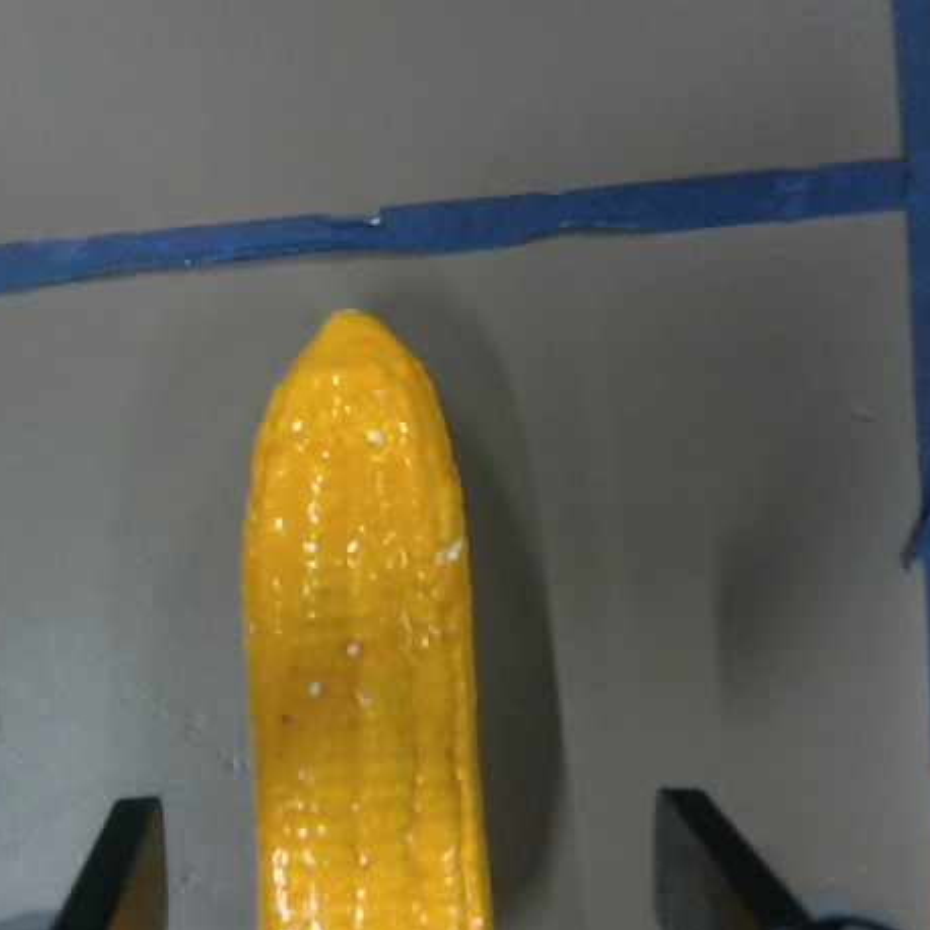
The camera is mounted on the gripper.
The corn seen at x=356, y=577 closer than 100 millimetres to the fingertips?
Yes
